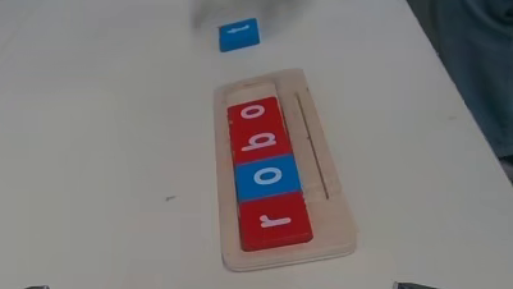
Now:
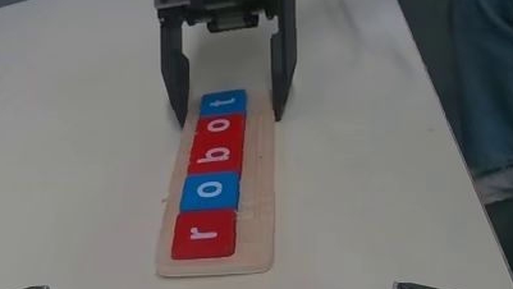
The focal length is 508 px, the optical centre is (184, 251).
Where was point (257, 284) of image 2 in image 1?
[338, 275]
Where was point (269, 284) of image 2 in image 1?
[352, 275]
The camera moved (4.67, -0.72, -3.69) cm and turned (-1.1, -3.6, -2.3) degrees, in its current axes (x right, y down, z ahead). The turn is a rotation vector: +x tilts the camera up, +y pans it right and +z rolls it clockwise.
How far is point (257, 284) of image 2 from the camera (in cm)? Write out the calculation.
Same point in image 1: (338, 275)
Lens distortion: small
Without the rotation = (338, 275) rotated by (1.1, 3.6, 2.3) degrees = (372, 273)
Parallax in x = 372 - 257 = 115 px
Pixels from centre = 372 - 184 = 188 px
Depth = (focal length × move right - pixels from centre × move ahead) / parallax = (508 × 4.67 - 188 × (-3.69)) / 115 = (2372.36 - (-693.72)) / 115 = 3066.08 / 115 = 26.7 cm
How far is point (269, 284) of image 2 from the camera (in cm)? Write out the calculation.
Same point in image 1: (352, 275)
Lens distortion: small
Without the rotation = (352, 275) rotated by (1.1, 3.6, 2.3) degrees = (387, 273)
Parallax in x = 387 - 269 = 118 px
Pixels from centre = 387 - 184 = 203 px
Depth = (focal length × move right - pixels from centre × move ahead) / parallax = (508 × 4.67 - 203 × (-3.69)) / 118 = (2372.36 - (-749.07)) / 118 = 3121.43 / 118 = 26.5 cm
